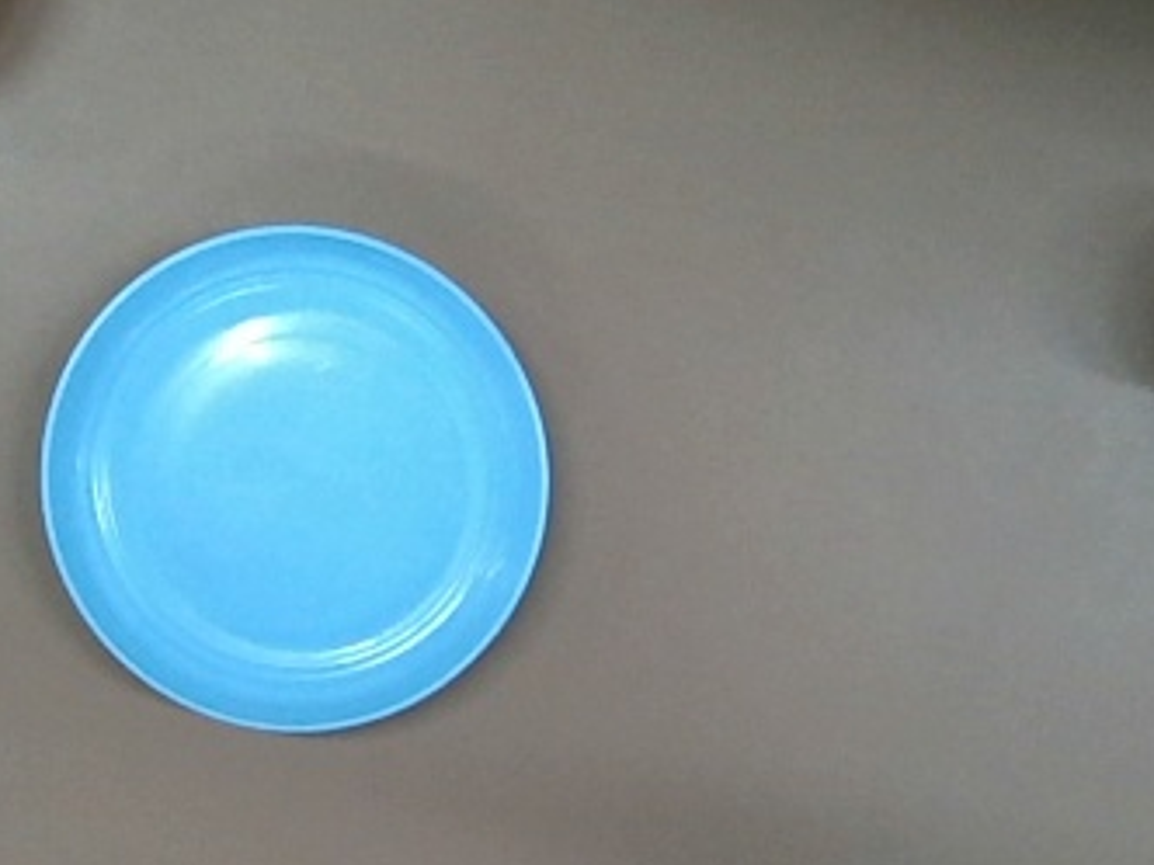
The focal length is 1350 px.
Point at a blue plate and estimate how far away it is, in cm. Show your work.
Location: (300, 453)
Endpoints: (116, 300), (475, 659)
Apparent size = sqrt((475 - 116)**2 + (659 - 300)**2) = 508 px
Actual size ~ 20.0 cm
Depth = focal length * actual size / apparent size = 1350 * 20.0 / 508 = 53.1 cm
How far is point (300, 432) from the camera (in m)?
0.54
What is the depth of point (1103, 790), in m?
0.59
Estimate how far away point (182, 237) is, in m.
0.54
